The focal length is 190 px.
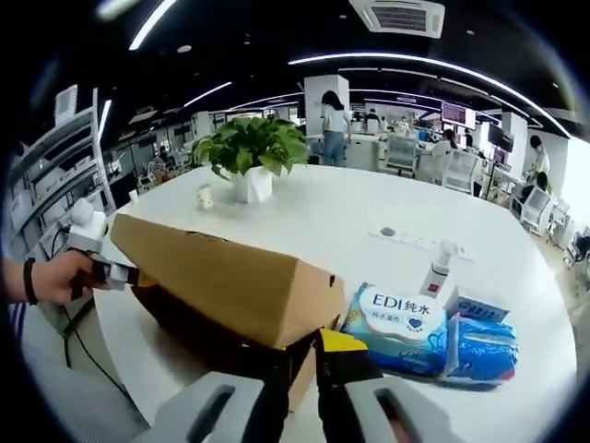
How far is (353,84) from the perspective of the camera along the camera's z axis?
4.654 metres

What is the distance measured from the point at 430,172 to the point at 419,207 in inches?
88.95

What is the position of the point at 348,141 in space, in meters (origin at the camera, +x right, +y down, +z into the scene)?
(0.723, -1.555, 2.798)

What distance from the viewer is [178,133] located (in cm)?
444.9

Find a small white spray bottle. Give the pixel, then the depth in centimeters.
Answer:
(437, 265), 22.1 centimeters

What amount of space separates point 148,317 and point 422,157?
3.217m

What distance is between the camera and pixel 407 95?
14.253 ft

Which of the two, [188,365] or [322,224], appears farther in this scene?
[322,224]

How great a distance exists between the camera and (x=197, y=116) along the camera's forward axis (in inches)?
177.81

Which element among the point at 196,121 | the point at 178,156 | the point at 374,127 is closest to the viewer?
the point at 178,156

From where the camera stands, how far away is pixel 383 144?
8.902ft

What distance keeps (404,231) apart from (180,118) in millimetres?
6694

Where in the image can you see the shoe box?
(226, 281)

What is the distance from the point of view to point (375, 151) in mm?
2873

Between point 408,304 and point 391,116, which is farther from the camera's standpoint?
point 391,116

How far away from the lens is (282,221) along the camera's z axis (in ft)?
1.746

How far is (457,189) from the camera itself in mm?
1791

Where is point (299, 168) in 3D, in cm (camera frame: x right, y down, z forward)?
(-2.7, -38.8, 103.2)

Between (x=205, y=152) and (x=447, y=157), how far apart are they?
2506 millimetres
